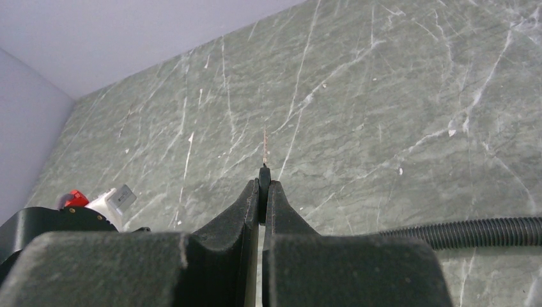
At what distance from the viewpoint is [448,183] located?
30.0cm

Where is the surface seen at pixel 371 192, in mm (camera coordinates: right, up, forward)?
(114, -49, 331)

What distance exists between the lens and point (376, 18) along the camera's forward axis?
1.539 feet

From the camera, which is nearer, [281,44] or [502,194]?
[502,194]

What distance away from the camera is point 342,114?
1.323ft

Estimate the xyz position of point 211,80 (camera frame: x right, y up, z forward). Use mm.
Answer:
(-137, 151, 587)

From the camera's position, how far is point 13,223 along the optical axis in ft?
0.59

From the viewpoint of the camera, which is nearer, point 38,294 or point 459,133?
point 38,294

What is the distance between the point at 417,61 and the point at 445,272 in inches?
11.02

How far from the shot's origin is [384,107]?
1.246 ft

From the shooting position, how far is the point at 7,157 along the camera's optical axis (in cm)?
68.3

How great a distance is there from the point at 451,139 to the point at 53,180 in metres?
0.83

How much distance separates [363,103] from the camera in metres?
0.40

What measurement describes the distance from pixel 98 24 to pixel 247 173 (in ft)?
1.81

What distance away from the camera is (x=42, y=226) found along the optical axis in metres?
0.18

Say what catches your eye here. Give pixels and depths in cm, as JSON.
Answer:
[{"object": "thin blade", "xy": [264, 144], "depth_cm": 42.5}]

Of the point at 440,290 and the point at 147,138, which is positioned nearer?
the point at 440,290

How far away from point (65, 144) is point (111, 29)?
0.33 m
